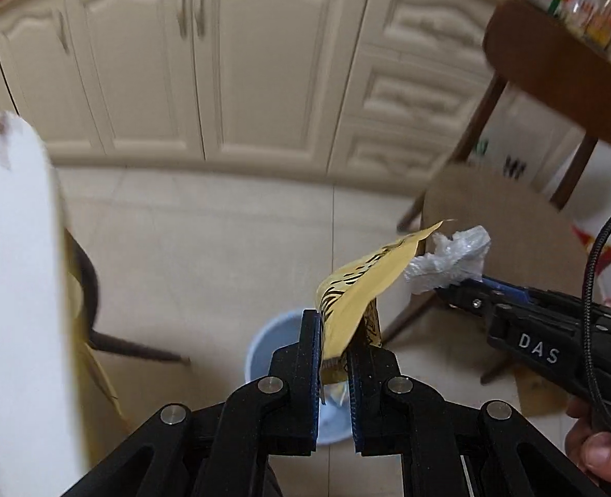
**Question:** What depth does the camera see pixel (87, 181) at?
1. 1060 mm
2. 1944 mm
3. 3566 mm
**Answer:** 1. 1060 mm

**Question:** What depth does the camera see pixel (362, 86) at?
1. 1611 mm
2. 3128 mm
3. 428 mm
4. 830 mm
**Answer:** 4. 830 mm

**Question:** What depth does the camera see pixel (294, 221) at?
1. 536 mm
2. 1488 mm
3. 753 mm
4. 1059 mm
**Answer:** 4. 1059 mm

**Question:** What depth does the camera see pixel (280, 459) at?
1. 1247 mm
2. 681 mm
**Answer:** 2. 681 mm

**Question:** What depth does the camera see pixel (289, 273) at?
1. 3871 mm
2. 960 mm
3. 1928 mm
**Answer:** 2. 960 mm

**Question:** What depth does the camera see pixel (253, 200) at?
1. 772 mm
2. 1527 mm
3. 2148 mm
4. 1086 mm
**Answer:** 4. 1086 mm

